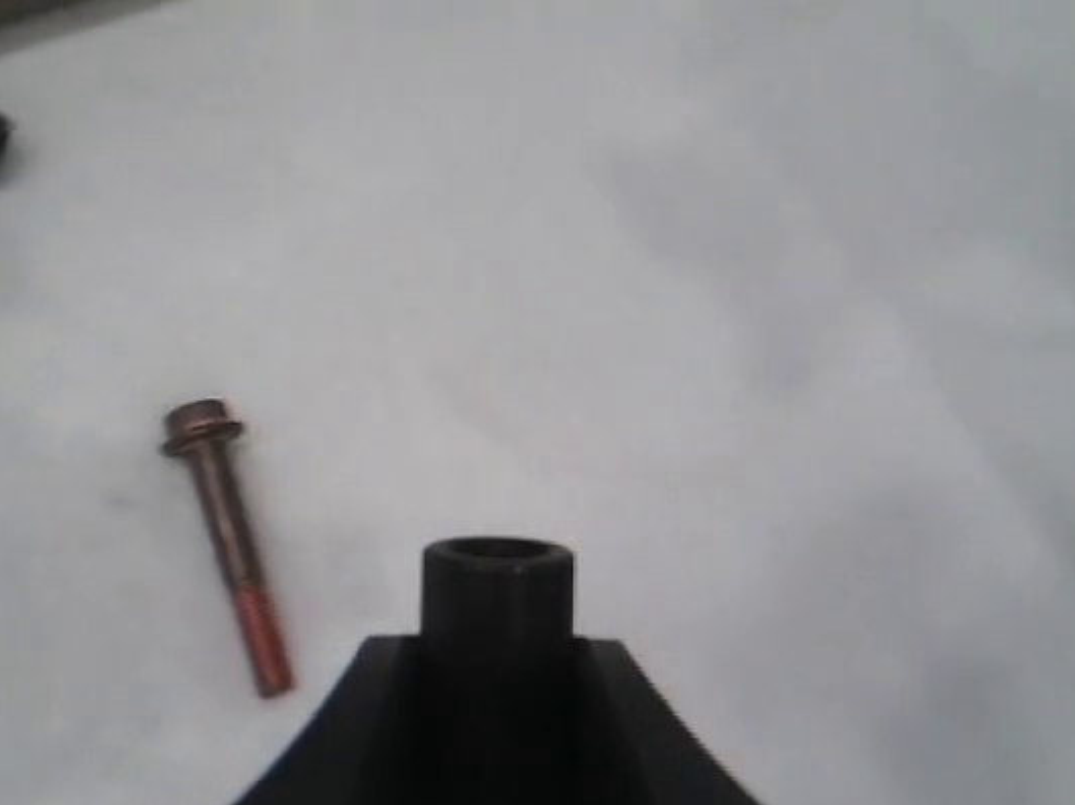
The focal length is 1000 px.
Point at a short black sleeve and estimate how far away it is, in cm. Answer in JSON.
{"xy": [498, 714], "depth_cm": 10.0}
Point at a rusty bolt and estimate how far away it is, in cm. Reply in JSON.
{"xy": [230, 541], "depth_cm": 22.7}
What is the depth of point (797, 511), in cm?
30.8
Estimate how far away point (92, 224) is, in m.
0.246
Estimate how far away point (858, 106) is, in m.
0.364
